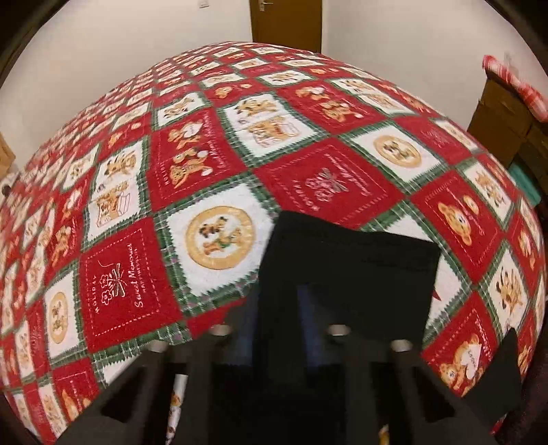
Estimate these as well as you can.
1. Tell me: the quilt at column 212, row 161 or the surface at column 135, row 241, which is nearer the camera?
the surface at column 135, row 241
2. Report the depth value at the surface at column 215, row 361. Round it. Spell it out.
six centimetres
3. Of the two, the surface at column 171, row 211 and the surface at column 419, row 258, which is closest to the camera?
the surface at column 419, row 258
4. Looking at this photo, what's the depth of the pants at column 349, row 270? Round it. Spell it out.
thirteen centimetres
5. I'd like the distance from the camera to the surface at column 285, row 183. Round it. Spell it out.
seventeen centimetres
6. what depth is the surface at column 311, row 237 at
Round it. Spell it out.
fourteen centimetres
